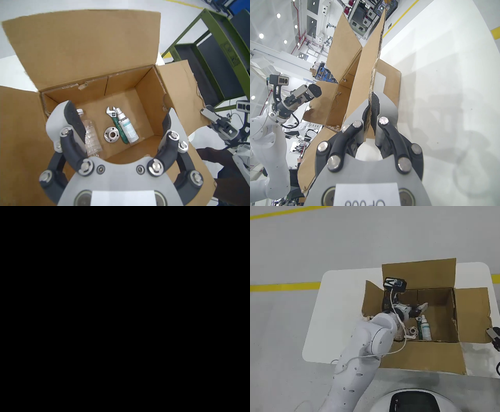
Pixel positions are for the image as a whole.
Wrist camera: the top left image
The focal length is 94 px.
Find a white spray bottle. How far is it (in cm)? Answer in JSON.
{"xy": [127, 129], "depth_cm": 32.9}
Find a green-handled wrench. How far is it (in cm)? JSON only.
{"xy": [119, 129], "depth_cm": 35.0}
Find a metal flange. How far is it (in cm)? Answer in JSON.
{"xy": [112, 134], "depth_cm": 33.8}
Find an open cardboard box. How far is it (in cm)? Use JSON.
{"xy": [84, 48], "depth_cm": 17.8}
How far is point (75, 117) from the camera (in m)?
0.100
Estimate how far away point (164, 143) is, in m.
0.081
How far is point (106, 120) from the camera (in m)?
0.357
